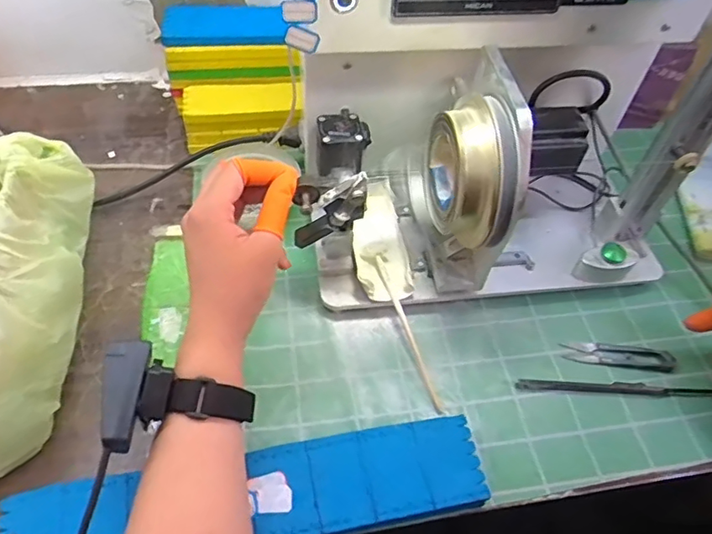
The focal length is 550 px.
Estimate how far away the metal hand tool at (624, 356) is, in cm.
51.3
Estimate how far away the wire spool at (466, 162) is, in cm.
43.9
